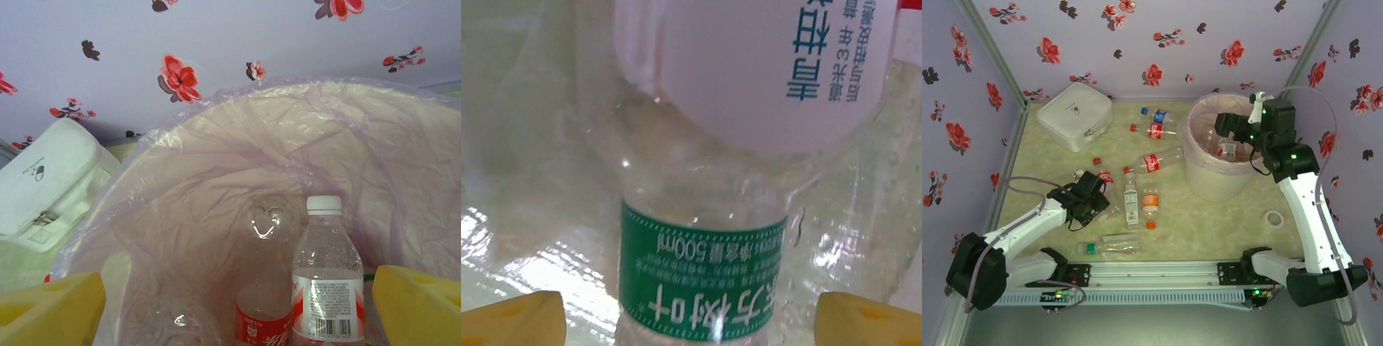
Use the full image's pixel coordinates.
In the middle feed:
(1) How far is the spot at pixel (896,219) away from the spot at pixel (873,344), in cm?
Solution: about 10.2 cm
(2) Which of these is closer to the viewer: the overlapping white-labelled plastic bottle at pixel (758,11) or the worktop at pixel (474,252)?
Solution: the overlapping white-labelled plastic bottle
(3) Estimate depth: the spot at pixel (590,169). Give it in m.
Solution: about 0.124 m
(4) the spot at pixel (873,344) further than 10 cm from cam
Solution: nope
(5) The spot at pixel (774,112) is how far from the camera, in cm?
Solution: about 6.9 cm
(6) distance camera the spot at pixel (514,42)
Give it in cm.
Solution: about 11.0 cm
